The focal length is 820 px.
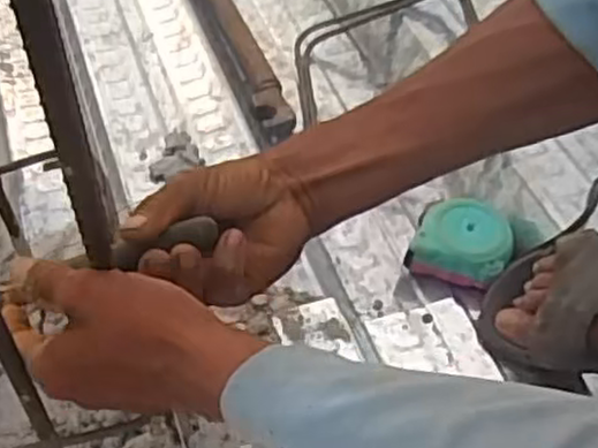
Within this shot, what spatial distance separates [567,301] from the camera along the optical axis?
64.1 centimetres

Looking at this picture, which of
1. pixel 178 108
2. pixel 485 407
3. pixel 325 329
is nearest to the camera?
pixel 485 407

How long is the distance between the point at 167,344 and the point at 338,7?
28.43 inches

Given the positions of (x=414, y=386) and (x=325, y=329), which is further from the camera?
(x=325, y=329)

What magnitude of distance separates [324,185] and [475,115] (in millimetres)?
89

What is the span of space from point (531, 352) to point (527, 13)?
1.077 ft

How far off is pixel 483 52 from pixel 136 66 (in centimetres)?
49.7

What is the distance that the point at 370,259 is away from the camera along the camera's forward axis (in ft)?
2.44

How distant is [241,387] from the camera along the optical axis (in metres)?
0.35

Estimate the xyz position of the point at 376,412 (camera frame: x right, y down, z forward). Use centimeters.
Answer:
(3.1, 7.7, 33.7)

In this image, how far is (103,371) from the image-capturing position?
36.9 centimetres

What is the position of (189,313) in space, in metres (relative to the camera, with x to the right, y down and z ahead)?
(-0.050, 0.041, 0.370)

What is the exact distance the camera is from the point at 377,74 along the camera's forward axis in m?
0.92

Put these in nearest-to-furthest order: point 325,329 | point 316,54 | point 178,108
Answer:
point 325,329 < point 178,108 < point 316,54

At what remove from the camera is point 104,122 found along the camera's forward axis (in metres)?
0.79

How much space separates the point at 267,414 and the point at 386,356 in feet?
1.19

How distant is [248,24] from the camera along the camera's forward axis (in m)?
0.97

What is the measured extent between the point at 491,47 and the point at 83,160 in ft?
0.74

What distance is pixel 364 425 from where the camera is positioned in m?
0.33

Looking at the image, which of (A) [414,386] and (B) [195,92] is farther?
(B) [195,92]

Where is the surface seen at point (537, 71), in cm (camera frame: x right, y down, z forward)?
(11.8, -7.6, 43.4)

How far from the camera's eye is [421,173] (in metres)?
0.47
